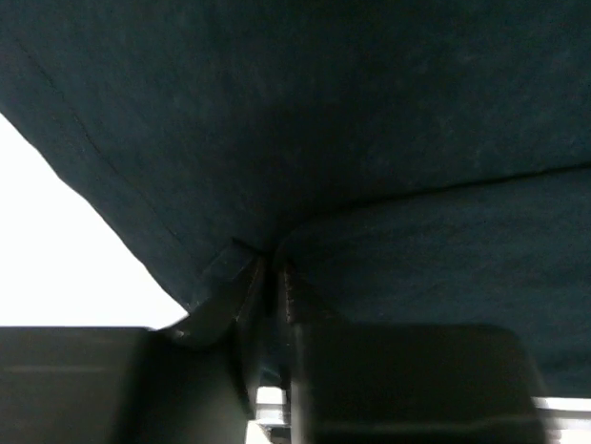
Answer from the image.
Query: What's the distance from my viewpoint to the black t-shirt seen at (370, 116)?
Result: Roughly 10.4cm from the viewpoint.
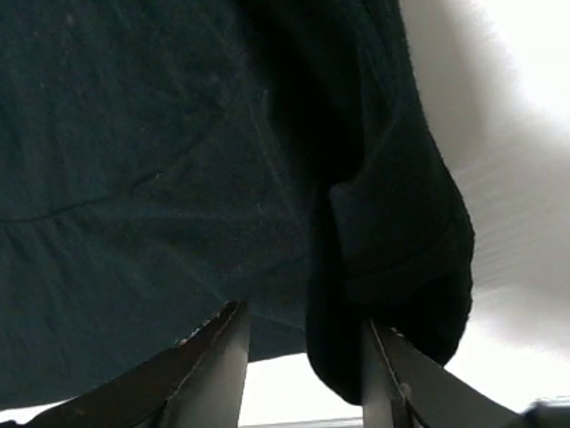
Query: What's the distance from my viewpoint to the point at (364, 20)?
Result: Roughly 12.3cm from the viewpoint.
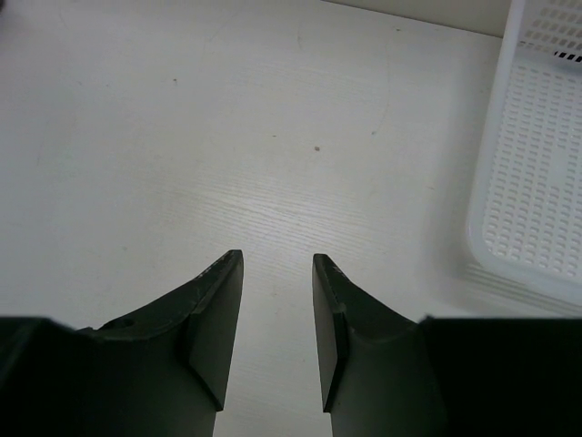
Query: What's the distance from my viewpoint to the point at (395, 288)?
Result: Roughly 39.8cm from the viewpoint.
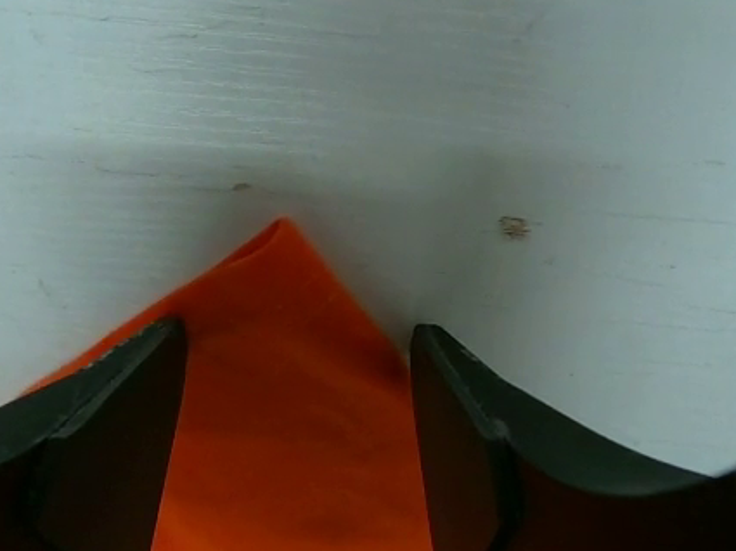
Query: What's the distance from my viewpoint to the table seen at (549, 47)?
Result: Roughly 11.8cm from the viewpoint.
